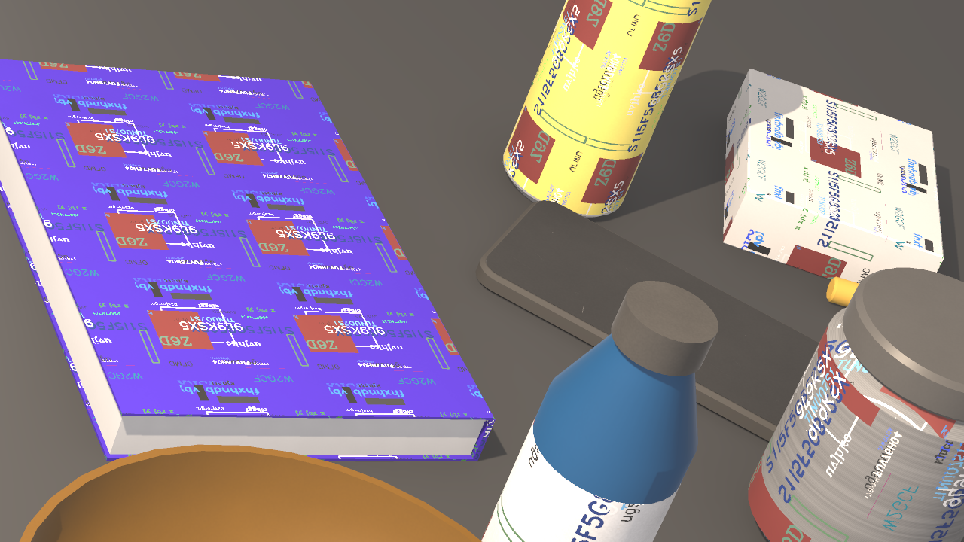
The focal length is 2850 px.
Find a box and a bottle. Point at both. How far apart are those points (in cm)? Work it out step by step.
Box: pixel (828, 184), depth ≈ 119.8 cm
Bottle: pixel (613, 429), depth ≈ 86.5 cm
Difference in the image plane ≈ 13.5 cm
Depth difference = 119.8 − 86.5 = 33.3 cm
Total distance = √(difference in the image plane² + depth difference²) = √(13.5² + 33.3²) = 35.9 cm
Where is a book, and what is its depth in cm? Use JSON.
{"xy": [224, 269], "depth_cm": 101.6}
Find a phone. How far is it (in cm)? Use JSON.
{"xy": [593, 285], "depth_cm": 111.2}
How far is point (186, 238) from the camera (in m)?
1.02
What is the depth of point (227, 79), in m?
1.12
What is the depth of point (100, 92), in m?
1.08
